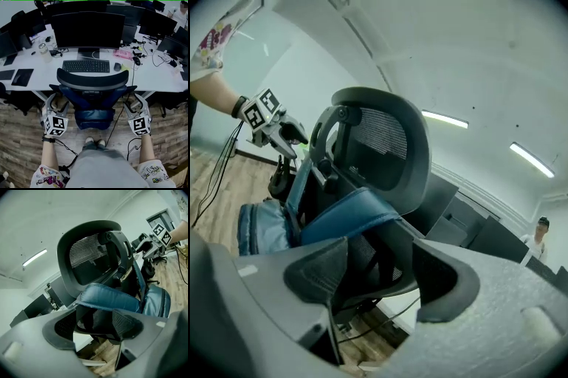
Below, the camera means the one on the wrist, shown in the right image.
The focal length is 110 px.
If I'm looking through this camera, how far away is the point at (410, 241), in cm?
12.7 cm
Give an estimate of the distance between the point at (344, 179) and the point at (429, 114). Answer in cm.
292.9 cm
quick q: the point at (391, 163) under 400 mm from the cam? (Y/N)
Y
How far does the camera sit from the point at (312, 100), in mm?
1580 mm
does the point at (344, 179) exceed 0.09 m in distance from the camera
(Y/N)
Y
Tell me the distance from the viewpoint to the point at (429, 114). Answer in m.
2.194 m
